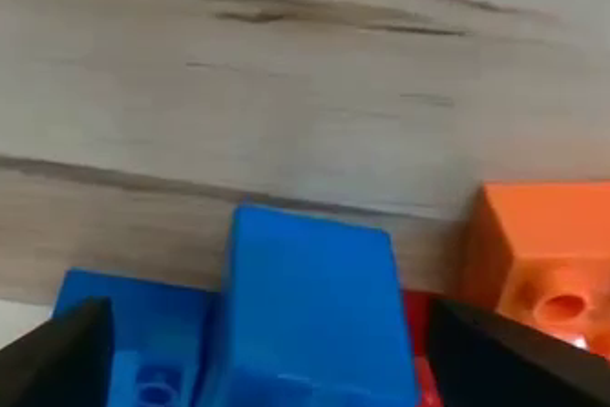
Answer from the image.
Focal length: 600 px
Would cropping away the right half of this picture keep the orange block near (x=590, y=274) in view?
No

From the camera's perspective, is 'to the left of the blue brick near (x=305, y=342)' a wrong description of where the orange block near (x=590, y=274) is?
Yes

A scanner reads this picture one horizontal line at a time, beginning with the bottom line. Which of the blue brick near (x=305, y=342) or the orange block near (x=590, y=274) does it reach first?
The blue brick

